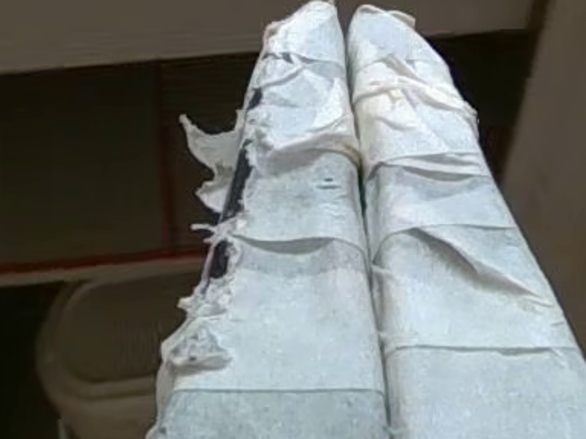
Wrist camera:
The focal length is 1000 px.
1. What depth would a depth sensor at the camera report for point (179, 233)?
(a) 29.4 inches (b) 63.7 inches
(a)
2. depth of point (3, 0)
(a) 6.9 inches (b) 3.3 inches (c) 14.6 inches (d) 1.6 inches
(c)
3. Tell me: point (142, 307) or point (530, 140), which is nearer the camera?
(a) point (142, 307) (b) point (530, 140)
(b)
